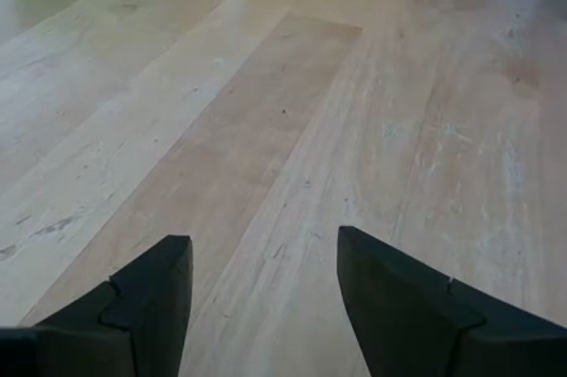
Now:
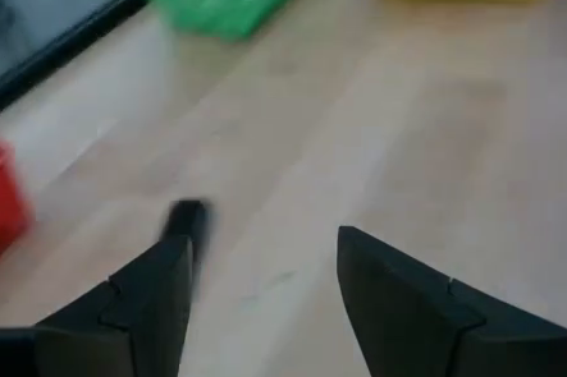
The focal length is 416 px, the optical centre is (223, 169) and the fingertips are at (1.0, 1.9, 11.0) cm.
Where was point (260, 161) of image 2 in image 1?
[72, 95]
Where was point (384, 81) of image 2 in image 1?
[235, 22]
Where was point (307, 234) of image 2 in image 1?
[106, 174]
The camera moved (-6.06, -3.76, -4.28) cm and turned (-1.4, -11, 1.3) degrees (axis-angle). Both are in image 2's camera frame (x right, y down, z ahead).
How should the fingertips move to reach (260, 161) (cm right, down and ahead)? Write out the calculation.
Match in image 1: (72, 95)
Lens distortion: small
Corrected for the turn = (72, 95) rotated by (1.4, 11, -1.3) degrees = (155, 91)
Disparity in x = 155 - 260 = -105 px
Pixels from centre = 155 - 223 = -68 px
Depth = (focal length * move right - pixels from centre * move ahead) / disparity = (416 * (-6.06) - (-68) * (-4.28)) / (-105) = (-2520.96 - 291.04) / (-105) = -2812 / (-105) = 26.8 cm
Right of the camera = (x - centre x) * depth / focal length = (260 - 223) * 26.8 / 416 = 2.4 cm
Down from the camera = (y - centre y) * depth / focal length = (161 - 169) * 26.8 / 416 = -0.5 cm
Offset = (right, down, depth) - fingertips = (2.4, -0.5, 26.8) - (1.0, 1.9, 11.0) = (1.4, -2.4, 15.8) cm
Between the fingers? no
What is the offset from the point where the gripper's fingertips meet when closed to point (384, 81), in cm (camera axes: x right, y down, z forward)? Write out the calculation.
Match in image 1: (235, 22)
Lens distortion: small
Corrected for the turn = (235, 22) rotated by (1.4, 11, -1.3) degrees = (313, 6)
Disparity in y = 6 - 81 = -75 px
Pixels from centre = 6 - 169 = -163 px
Depth = (focal length * move down - pixels from centre * move ahead) / disparity = (416 * (-3.76) - (-163) * (-4.28)) / (-75) = (-1564.16 - 697.64) / (-75) = -2261.8 / (-75) = 30.2 cm
Right of the camera = (x - centre x) * depth / focal length = (384 - 223) * 30.2 / 416 = 11.7 cm
Down from the camera = (y - centre y) * depth / focal length = (81 - 169) * 30.2 / 416 = -6.4 cm
Offset = (right, down, depth) - fingertips = (11.7, -6.4, 30.2) - (1.0, 1.9, 11.0) = (10.7, -8.3, 19.2) cm
Between the fingers? no
